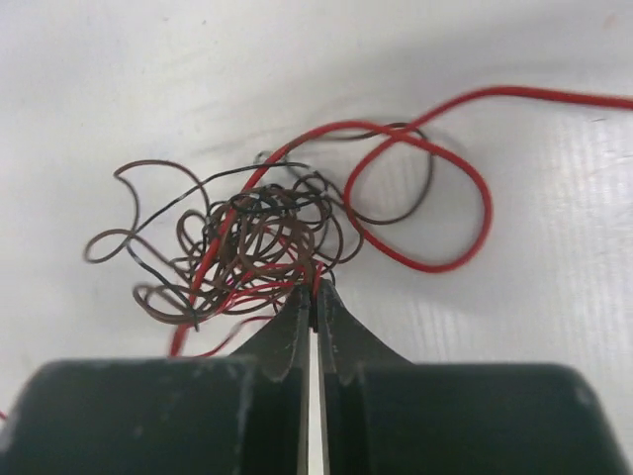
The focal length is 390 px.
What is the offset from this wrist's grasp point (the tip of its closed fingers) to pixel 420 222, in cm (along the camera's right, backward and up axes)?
(4.5, -1.3, 2.6)

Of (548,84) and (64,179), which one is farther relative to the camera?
(64,179)

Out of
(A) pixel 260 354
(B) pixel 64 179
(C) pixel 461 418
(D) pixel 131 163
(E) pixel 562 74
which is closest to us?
(C) pixel 461 418

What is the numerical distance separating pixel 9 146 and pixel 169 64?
0.159 meters

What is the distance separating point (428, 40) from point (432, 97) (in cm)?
2.1

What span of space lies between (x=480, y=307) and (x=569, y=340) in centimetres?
3.4

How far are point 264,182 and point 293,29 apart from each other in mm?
69

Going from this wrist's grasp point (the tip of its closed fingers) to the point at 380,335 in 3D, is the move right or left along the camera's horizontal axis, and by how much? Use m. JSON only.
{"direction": "right", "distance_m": 0.031}

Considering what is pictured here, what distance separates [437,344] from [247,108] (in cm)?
14.1

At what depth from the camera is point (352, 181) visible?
0.560ft

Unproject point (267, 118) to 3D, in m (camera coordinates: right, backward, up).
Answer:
(-0.023, -0.181, 0.058)

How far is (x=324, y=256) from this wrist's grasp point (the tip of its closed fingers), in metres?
0.037

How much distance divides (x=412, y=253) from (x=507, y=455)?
0.464 feet

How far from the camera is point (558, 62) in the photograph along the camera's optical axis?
13.1 centimetres

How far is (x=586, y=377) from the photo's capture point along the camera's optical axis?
0.150 metres

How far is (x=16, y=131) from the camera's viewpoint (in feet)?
0.854

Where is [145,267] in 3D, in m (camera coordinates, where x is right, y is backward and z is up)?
(-0.106, -0.237, -0.015)

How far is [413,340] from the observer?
0.176 meters

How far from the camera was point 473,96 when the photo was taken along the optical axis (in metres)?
0.144

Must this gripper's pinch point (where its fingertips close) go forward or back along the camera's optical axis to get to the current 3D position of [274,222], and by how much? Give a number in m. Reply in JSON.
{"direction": "forward", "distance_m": 0.027}

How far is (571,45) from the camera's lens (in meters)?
0.129

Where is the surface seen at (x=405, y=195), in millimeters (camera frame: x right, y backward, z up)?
(37, -163, 20)

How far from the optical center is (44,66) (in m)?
0.235

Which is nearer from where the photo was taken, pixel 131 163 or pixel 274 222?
pixel 274 222

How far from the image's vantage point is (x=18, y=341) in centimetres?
32.2

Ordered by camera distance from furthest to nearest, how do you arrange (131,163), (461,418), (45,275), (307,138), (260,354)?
(45,275) > (131,163) > (307,138) > (260,354) > (461,418)
